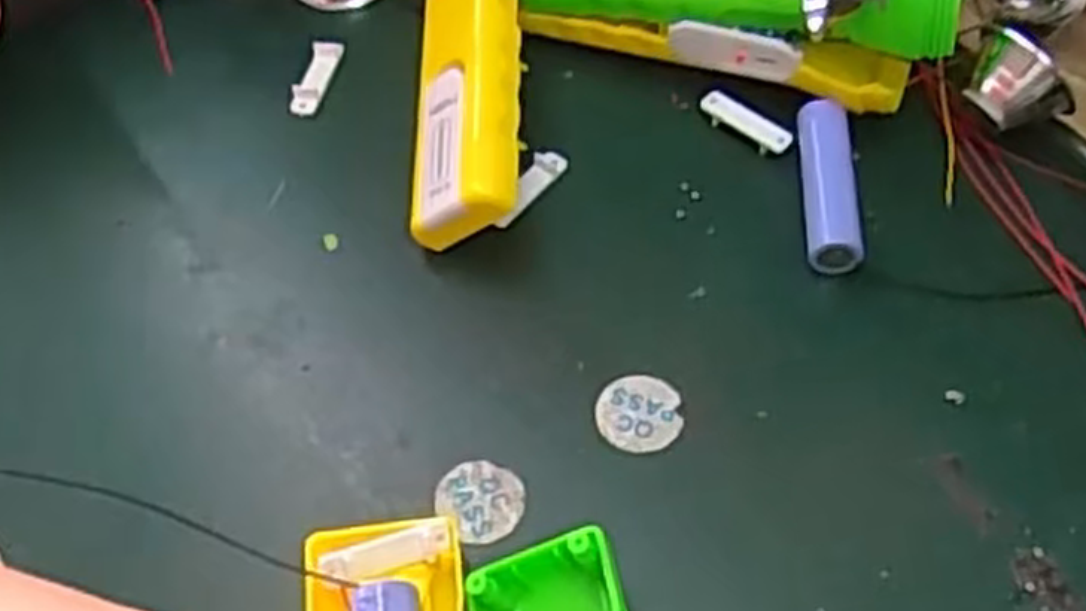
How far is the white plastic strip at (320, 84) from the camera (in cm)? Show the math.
Edges: (334, 41), (297, 117)
Actual size ≈ 3.2 cm
Size in pixels = √((334 − 297)² + (117 − 41)²) = 85 px
Focal length ≈ 1200 px
Depth = focal length × actual size ÷ size in pixels = 1200 × 3.2 ÷ 85 = 45.2 cm
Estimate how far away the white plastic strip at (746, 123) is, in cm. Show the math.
Edges: (701, 98), (789, 149)
Actual size ≈ 3.7 cm
Size in pixels = √((789 − 701)² + (149 − 98)²) = 102 px
Depth = focal length × actual size ÷ size in pixels = 1200 × 3.7 ÷ 102 = 43.5 cm
